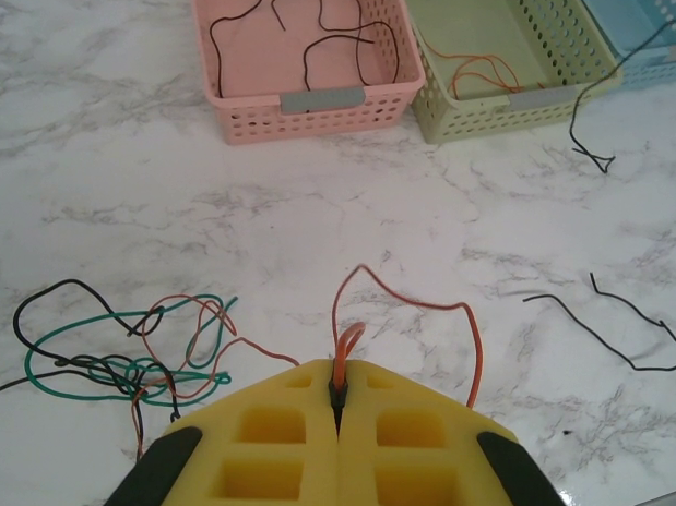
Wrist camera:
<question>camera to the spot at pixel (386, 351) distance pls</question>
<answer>40.0 centimeters</answer>
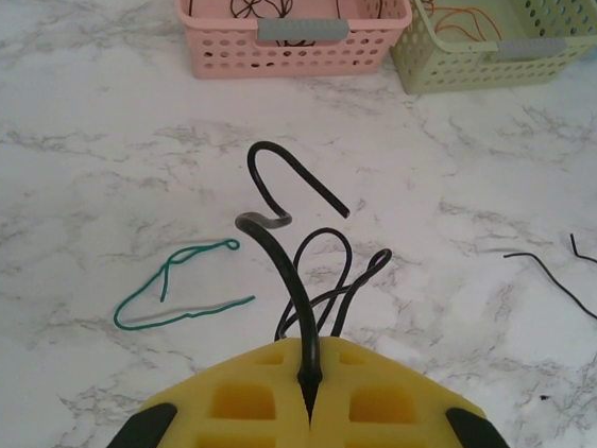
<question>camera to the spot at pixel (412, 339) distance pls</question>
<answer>35.5 centimeters</answer>
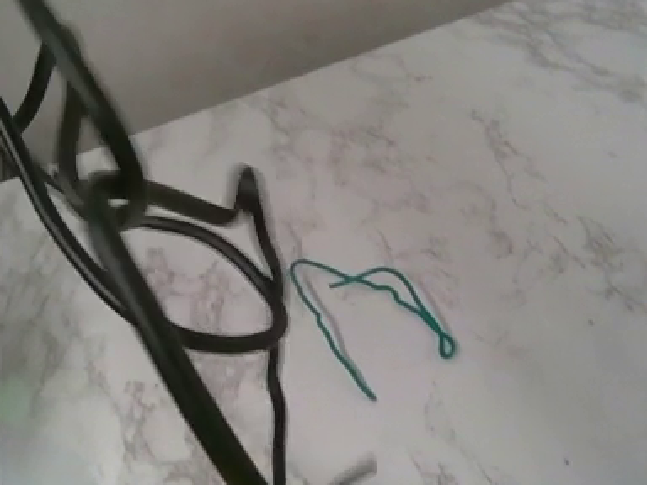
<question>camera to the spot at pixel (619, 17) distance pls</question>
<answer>58.4 centimeters</answer>
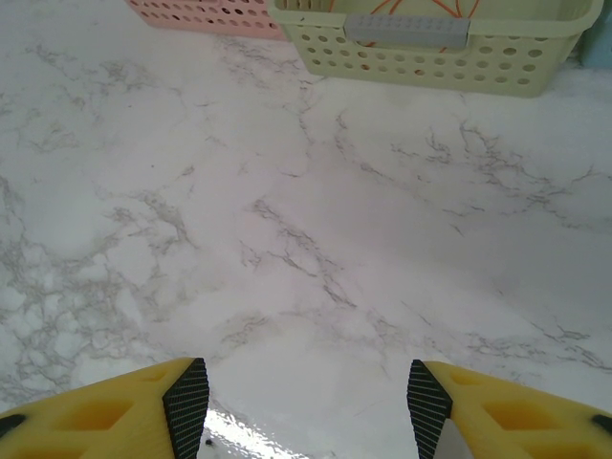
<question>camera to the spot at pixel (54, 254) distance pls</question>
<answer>38.2 centimeters</answer>
